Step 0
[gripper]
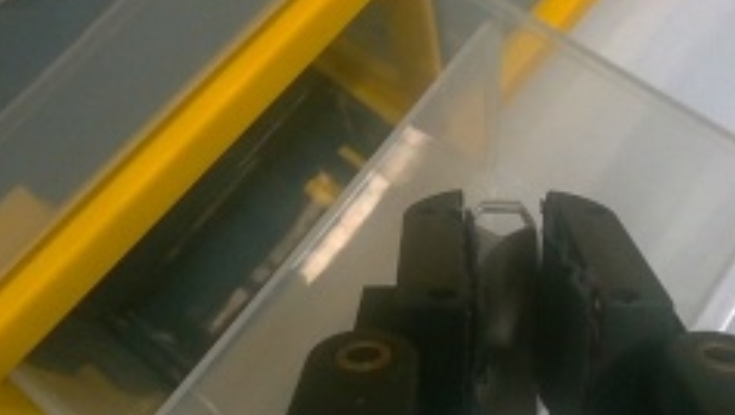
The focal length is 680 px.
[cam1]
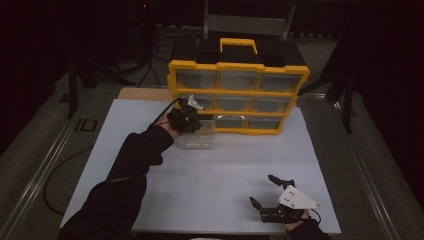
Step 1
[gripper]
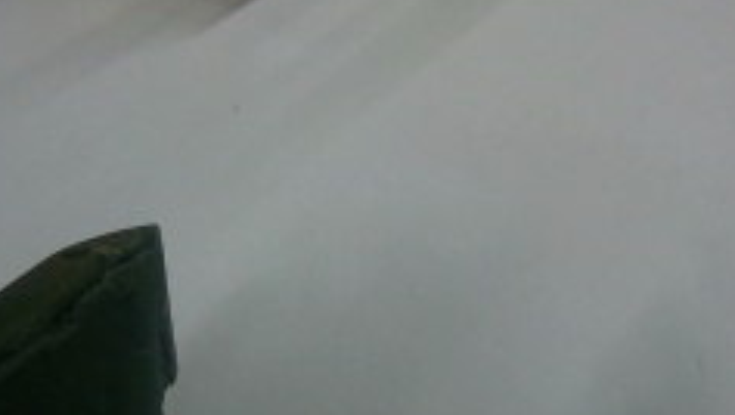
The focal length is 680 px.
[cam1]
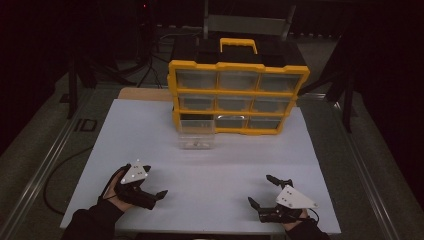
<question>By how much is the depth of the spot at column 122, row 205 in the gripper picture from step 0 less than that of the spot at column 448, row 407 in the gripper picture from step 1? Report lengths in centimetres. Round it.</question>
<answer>3 cm</answer>
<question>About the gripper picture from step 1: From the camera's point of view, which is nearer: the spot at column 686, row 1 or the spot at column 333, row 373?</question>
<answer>the spot at column 333, row 373</answer>
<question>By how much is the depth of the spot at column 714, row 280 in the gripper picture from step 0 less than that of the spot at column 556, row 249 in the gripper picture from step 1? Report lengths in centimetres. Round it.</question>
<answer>5 cm</answer>
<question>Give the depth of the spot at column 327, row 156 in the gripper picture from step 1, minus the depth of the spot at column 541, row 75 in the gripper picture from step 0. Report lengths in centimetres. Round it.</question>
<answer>5 cm</answer>
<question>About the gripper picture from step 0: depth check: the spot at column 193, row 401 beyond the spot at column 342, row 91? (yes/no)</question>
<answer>no</answer>
